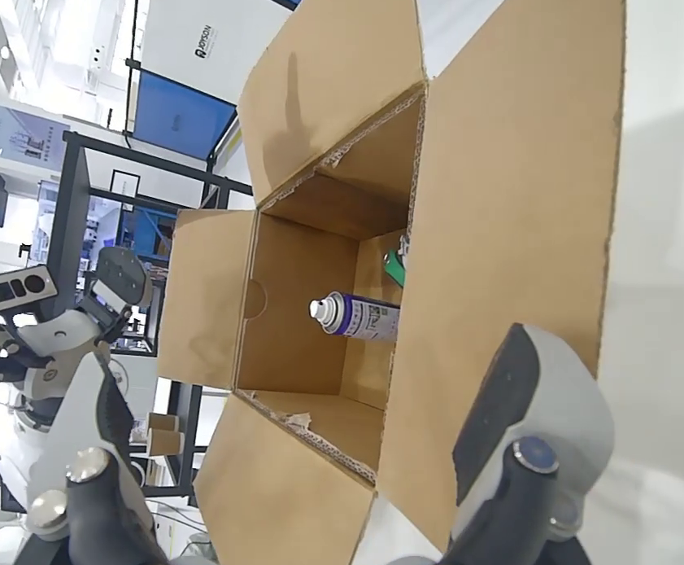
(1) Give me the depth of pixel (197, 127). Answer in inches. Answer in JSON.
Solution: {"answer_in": 120.6}
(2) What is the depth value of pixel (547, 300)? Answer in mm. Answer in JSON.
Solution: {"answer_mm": 128}
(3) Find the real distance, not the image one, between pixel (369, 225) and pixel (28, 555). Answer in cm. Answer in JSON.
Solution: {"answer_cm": 45.3}
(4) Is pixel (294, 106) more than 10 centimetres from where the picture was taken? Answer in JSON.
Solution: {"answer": true}
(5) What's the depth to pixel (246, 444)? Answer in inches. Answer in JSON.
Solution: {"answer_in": 14.2}
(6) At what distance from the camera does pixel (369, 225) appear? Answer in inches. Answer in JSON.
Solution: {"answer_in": 19.4}
